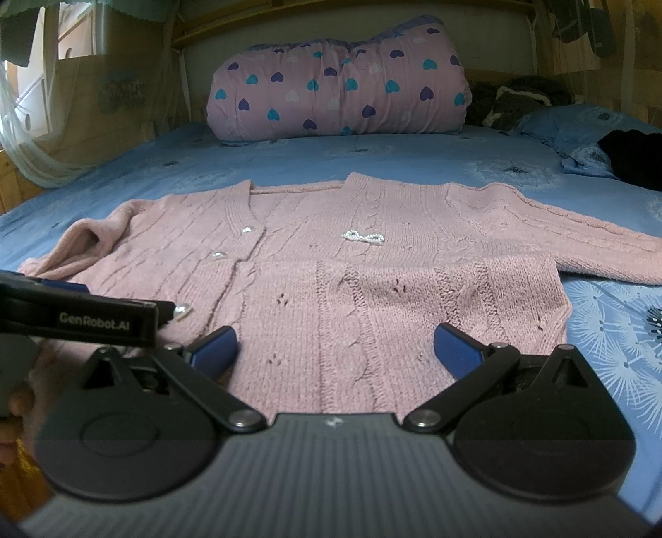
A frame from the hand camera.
- How far into the scene is pixel (348, 62), counting from the camera? In centimeters, please. Tell me briefly.
- Pixel (348, 62) sits 79.3 cm from the camera.
- Which of the two, pixel (500, 169) or pixel (417, 112), is further from the camera? Tell me briefly.
- Seen from the camera, of pixel (500, 169) and pixel (417, 112) the further one is pixel (417, 112).
- Depth to pixel (586, 147), please. In centimeters, please. Tell me briefly.
- The depth of pixel (586, 147) is 44.8 cm.
- Pixel (80, 311) vs pixel (471, 134), which is nearer the lens? Tell me briefly.
- From the camera's viewpoint, the closer of pixel (80, 311) and pixel (471, 134) is pixel (80, 311).
- Measure how far pixel (586, 147) and pixel (471, 134) are from each other. In centimeters, please. Tell me briefly.
- The Euclidean distance from pixel (586, 147) to pixel (471, 134) measures 43.1 cm.
- Could you estimate how far pixel (372, 291) is from the camera? In centimeters, please. Tell me briefly.
- Relative to the camera, pixel (372, 291) sits at a depth of 16.9 cm.
- Could you work out the distance between pixel (80, 311) and pixel (500, 169)? In centimeters, please. Tell me briefly.
- The Euclidean distance from pixel (80, 311) to pixel (500, 169) measures 53.5 cm.
- What is the direct line distance between pixel (348, 62) and pixel (417, 112)? In centimeters, please. Tell me briefly.
- Going straight from pixel (348, 62) to pixel (417, 112) covers 25.9 cm.
